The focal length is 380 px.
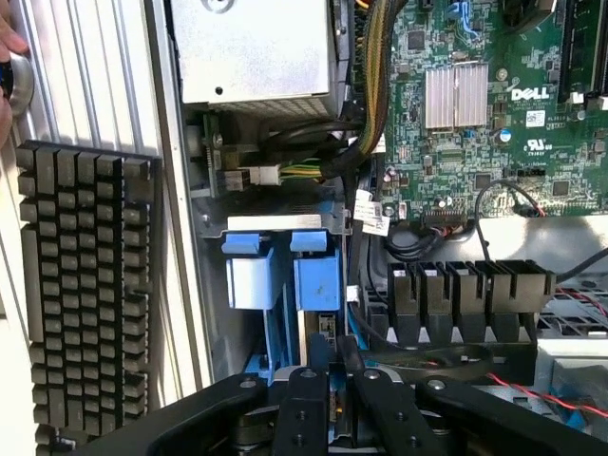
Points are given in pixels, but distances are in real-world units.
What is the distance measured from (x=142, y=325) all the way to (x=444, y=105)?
32.0 cm

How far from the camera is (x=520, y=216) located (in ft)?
0.971

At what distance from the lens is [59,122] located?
1.127 feet

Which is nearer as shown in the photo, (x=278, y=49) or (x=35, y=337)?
(x=278, y=49)

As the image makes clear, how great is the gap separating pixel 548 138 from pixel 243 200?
23.5 cm

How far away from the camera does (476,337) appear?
0.776 feet

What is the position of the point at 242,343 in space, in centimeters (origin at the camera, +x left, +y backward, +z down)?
(4.0, -24.3, 7.2)

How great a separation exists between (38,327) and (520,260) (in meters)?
0.427

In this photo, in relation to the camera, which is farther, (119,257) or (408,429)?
(119,257)

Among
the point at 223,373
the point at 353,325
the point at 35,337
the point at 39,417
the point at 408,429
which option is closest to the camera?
the point at 408,429

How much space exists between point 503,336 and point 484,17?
22.4 centimetres

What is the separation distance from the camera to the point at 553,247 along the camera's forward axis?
1.020 feet

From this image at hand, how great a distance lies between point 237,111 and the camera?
0.636 feet

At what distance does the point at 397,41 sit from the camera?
0.277m

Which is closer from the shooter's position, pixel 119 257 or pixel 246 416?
pixel 246 416

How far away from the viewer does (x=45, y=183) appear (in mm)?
323

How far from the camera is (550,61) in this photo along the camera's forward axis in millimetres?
268

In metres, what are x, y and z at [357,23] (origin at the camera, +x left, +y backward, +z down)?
(-0.037, -0.255, -0.144)

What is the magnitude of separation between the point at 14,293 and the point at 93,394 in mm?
140

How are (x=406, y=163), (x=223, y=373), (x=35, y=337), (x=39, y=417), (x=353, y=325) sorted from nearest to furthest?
(x=223, y=373) → (x=353, y=325) → (x=406, y=163) → (x=35, y=337) → (x=39, y=417)

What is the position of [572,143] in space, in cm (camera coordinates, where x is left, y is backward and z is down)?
(-20.3, -27.9, -6.7)

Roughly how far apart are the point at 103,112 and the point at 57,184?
0.076m

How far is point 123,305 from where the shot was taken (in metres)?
0.354
